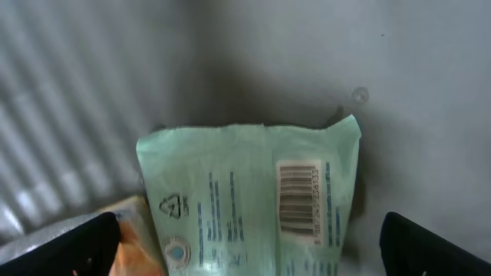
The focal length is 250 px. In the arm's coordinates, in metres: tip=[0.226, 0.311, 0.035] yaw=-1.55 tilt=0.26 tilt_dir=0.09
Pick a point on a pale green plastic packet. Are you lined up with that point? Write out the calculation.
Pale green plastic packet: at (231, 192)
Going straight down, the gripper lands at: (244, 227)
Error right in the picture ≈ -0.006 m
Error up in the picture ≈ 0.014 m
Picture right, in the arm's axes = (cos(yaw), sin(yaw)) = (cos(-1.55), sin(-1.55)) = (0.021, -1.000)
Picture up, in the arm's axes = (-sin(yaw), cos(yaw)) = (1.000, 0.021)
Move = error right · picture right + error up · picture up = -0.006 · (0.021, -1.000) + 0.014 · (1.000, 0.021) = (0.014, 0.006) m
Goal = tip + move = (0.226, 0.311) + (0.014, 0.006) = (0.240, 0.317) m
Distance to move = √(0.014² + 0.006²) = 0.015 m
Lined up (within 0.02 m)? 0.015 < 0.02, so yes
